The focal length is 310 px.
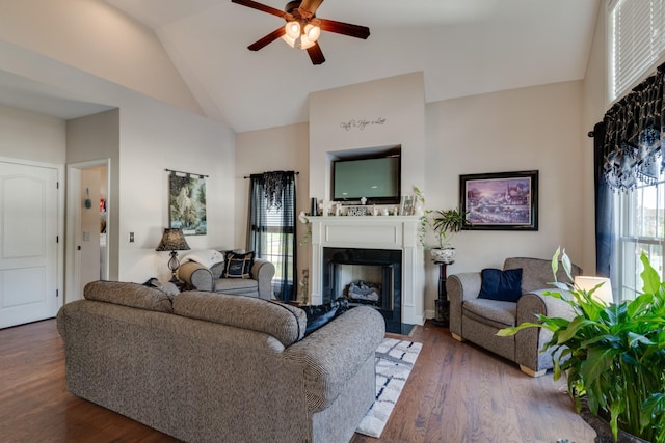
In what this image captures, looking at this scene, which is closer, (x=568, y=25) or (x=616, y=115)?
(x=616, y=115)

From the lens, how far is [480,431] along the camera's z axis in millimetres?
1956

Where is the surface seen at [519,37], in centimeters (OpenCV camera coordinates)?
(204, -201, 342)

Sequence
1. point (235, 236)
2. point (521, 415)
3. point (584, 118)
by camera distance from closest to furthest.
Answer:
point (521, 415)
point (584, 118)
point (235, 236)

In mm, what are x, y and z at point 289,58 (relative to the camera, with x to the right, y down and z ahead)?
(-586, -2216, 4250)

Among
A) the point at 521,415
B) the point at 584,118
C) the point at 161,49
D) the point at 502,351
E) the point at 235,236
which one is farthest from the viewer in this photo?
the point at 235,236

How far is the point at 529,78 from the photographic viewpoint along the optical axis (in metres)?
3.77

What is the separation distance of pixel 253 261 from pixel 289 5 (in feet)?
10.8

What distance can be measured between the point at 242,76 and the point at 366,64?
74.9 inches

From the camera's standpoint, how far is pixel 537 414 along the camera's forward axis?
2125 millimetres

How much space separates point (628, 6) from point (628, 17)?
3.2 inches

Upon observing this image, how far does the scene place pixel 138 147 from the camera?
13.8 feet

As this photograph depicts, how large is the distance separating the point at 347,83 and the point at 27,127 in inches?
168

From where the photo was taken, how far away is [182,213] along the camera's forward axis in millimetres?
4770

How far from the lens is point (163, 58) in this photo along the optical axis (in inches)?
179

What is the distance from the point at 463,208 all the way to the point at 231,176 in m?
3.98

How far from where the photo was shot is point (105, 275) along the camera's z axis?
181 inches

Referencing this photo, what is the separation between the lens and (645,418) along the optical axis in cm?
84

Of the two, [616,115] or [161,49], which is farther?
[161,49]

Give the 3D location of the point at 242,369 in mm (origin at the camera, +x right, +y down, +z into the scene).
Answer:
(-447, 738, 1555)

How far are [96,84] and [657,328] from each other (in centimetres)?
506

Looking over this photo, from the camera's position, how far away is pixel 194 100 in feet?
16.9

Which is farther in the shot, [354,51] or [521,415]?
[354,51]
